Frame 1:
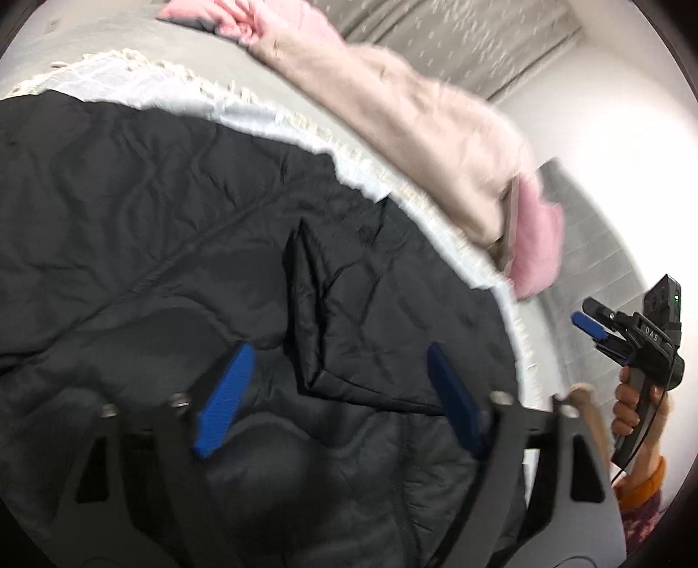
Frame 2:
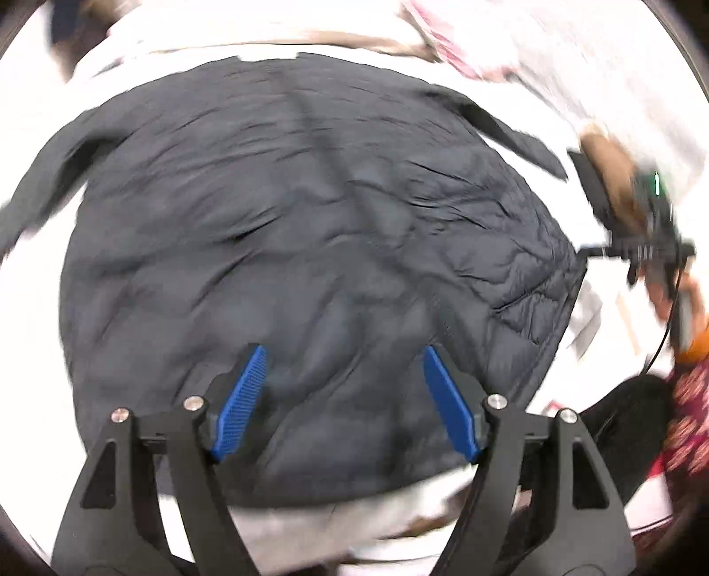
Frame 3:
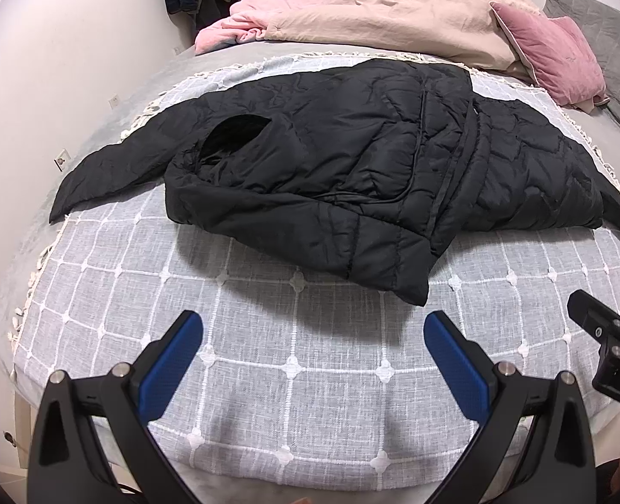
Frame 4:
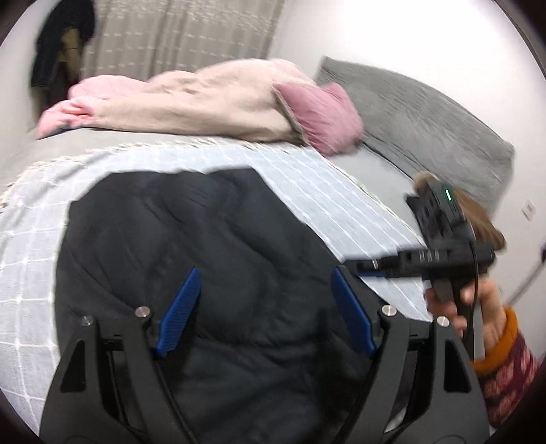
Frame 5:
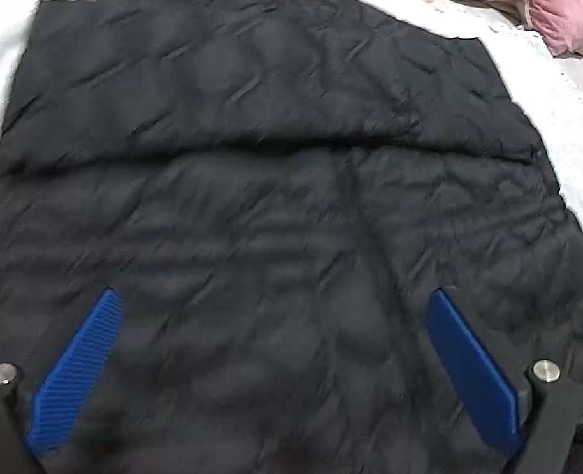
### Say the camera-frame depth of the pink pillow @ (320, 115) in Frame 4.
90.4 cm

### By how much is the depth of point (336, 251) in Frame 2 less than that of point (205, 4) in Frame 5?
16.1 cm

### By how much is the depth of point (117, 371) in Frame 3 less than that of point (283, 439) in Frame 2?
9.4 cm

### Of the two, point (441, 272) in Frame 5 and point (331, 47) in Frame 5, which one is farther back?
Point (331, 47) in Frame 5

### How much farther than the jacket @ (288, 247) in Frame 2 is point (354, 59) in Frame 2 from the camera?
35.0 cm

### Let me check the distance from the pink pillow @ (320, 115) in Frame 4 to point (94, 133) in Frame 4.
102.7 cm

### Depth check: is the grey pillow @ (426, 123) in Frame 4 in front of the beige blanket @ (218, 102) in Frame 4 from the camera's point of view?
No

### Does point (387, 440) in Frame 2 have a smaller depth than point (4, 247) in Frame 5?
Yes

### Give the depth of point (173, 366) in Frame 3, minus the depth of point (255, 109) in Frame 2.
-22.9 cm

